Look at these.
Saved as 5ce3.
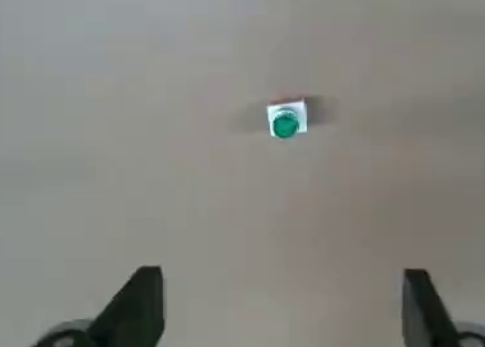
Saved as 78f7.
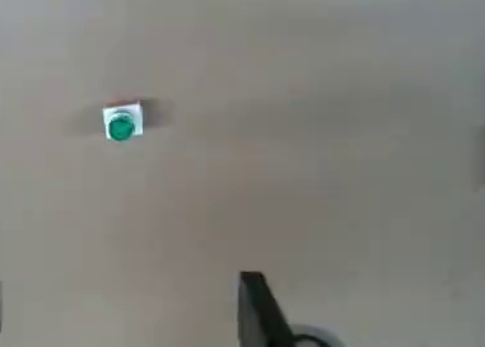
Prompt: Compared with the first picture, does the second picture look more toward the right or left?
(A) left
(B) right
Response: (B)

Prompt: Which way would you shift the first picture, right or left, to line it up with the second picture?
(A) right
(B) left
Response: (B)

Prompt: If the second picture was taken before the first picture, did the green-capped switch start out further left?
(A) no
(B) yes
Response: (B)

